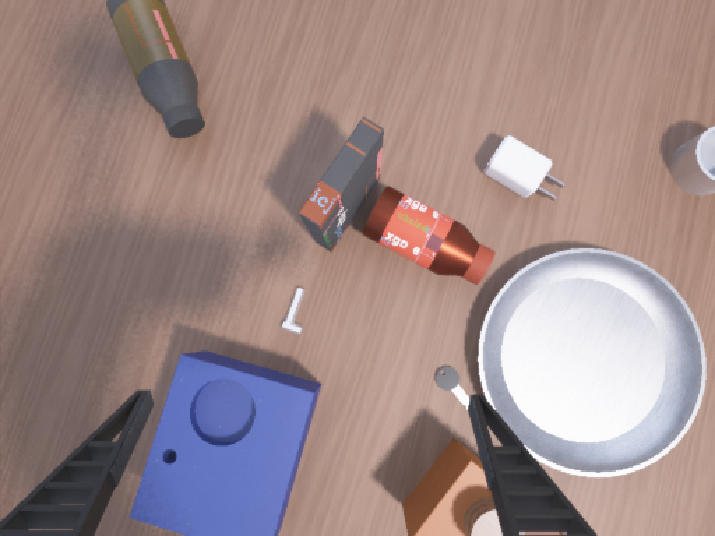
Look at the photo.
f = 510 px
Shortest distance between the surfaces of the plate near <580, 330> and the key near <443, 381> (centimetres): 1.5
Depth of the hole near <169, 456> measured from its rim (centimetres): 1.4
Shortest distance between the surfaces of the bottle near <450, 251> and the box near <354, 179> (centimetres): 1.2
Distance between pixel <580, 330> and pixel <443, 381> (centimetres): 11.6
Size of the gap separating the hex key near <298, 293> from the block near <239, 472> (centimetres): 3.3
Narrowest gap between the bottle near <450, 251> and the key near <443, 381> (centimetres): 6.9
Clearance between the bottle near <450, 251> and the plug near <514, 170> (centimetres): 5.1
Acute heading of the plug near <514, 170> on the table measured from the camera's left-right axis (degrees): 33
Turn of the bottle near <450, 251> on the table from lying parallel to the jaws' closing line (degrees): 27
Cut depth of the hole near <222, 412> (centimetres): 1.1
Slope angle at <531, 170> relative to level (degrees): 0
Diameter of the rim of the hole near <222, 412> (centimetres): 4.6
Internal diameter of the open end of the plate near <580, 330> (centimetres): 16.5
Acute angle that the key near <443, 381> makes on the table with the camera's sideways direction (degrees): 43
